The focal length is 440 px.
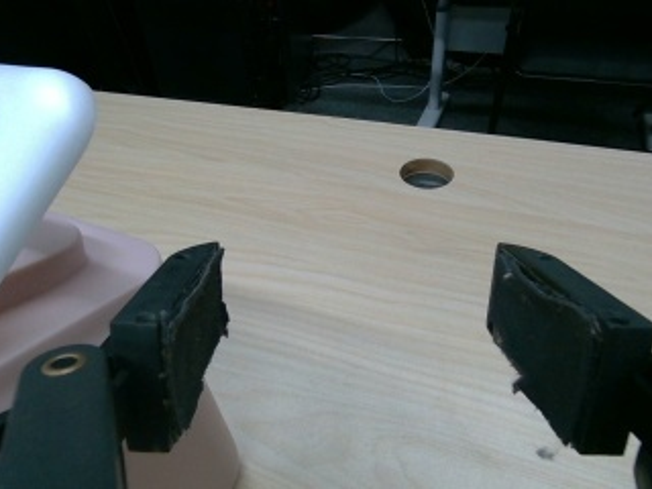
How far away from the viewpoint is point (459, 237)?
35.5 cm

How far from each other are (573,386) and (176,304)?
0.065m

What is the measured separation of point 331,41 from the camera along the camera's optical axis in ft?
6.937

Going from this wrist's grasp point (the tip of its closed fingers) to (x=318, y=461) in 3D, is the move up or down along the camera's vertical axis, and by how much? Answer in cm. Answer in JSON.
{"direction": "down", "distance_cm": 11.1}

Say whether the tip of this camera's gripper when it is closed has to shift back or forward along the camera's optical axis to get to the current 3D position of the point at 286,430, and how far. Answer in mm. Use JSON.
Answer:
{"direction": "forward", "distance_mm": 138}

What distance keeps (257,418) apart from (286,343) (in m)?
0.053

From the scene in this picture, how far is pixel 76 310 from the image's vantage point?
0.466 ft

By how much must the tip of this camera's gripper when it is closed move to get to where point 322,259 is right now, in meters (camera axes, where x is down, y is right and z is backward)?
(0.006, -0.009, -0.235)

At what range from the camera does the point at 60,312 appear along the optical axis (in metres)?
0.141

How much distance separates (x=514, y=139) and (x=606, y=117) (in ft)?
4.769

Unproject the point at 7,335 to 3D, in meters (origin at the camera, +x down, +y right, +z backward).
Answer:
(0.028, -0.097, -0.131)

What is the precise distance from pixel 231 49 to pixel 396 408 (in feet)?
4.906

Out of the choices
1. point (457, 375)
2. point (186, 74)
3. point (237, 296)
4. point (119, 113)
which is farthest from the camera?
point (186, 74)

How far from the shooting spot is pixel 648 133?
1.464 m

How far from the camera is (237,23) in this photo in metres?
1.434

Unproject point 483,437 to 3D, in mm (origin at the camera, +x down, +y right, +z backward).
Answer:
(105, 86, -241)

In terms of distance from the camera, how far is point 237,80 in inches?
61.58

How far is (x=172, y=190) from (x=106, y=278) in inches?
11.46

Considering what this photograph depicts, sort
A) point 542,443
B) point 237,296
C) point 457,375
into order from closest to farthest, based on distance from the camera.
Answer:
point 542,443 < point 457,375 < point 237,296

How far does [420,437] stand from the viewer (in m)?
0.243

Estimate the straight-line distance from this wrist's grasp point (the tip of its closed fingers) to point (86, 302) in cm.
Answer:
9.3

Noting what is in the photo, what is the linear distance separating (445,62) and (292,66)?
585 millimetres

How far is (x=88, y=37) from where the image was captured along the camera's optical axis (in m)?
1.344

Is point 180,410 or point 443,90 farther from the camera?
point 443,90

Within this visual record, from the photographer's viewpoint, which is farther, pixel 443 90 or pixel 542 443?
pixel 443 90

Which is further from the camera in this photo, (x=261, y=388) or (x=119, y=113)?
(x=119, y=113)

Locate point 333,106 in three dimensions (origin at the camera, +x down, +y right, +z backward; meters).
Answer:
(-0.555, 0.028, -1.786)
